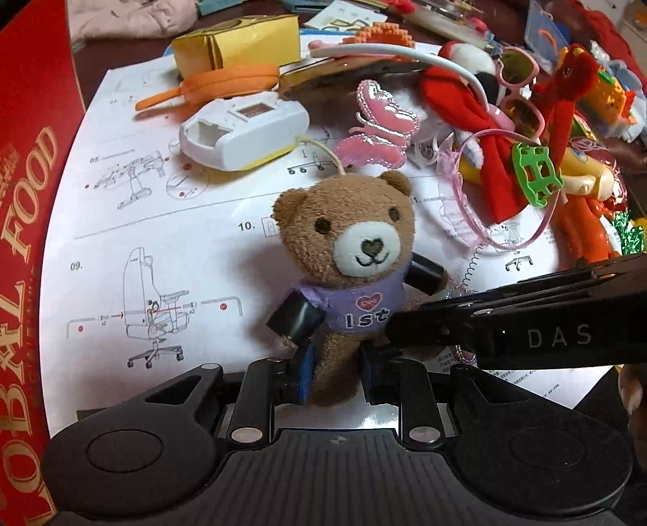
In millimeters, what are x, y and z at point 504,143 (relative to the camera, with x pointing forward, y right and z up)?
(225, 152, 119)

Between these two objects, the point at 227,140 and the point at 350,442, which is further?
the point at 227,140

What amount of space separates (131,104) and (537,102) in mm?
435

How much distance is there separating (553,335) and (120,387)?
0.690ft

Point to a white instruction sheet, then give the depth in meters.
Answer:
(170, 227), 0.189 meters

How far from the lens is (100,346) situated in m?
0.145

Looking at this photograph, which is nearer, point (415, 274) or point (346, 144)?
point (415, 274)

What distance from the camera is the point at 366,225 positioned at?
114 mm

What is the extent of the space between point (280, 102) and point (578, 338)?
0.239m

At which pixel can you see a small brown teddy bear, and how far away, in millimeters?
[348, 259], 116 millimeters

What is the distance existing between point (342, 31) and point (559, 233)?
0.496 meters

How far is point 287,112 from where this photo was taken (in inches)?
7.96

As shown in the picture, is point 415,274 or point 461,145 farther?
point 461,145

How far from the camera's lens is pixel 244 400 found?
3.01 inches

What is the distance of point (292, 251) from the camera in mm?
122

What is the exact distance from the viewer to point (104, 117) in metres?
0.219

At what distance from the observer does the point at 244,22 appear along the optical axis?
0.199 m

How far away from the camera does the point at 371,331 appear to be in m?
0.144

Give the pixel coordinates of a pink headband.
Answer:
(502, 239)

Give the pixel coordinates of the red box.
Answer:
(28, 227)

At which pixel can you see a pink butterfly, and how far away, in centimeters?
[378,126], 19.0 centimeters

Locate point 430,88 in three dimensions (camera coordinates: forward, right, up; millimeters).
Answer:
(185, 70, 138)
